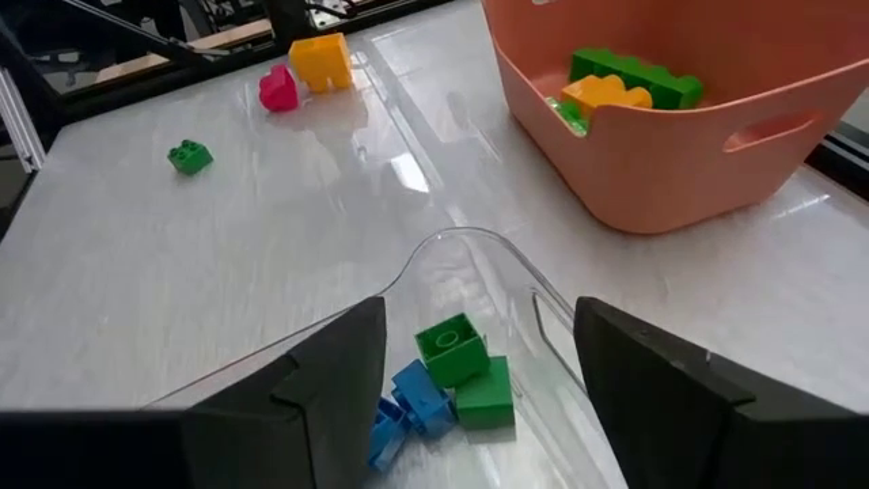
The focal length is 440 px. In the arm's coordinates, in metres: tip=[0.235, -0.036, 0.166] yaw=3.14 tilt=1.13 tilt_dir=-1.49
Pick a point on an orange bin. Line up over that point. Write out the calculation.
Orange bin: pixel (679, 122)
Spot straight below the gripper: below the image
Error right in the image ≈ 0.112 m
Error up in the image ≈ 0.146 m
Image right, in the arm's axes = (cos(yaw), sin(yaw)) = (cos(3.14), sin(3.14)) = (-1.000, 0.002)
Image up, in the arm's axes = (-sin(yaw), cos(yaw)) = (-0.002, -1.000)
Move = error right × image right + error up × image up = 0.112 × (-1.000, 0.002) + 0.146 × (-0.002, -1.000) = (-0.112, -0.146) m
Target = tip + move = (0.235, -0.036) + (-0.112, -0.146) = (0.123, -0.182) m
Length of the move = √((-0.112)² + (-0.146)²) = 0.184 m
Lined up to begin with (within 0.02 m)? 0.184 ≥ 0.02, so no
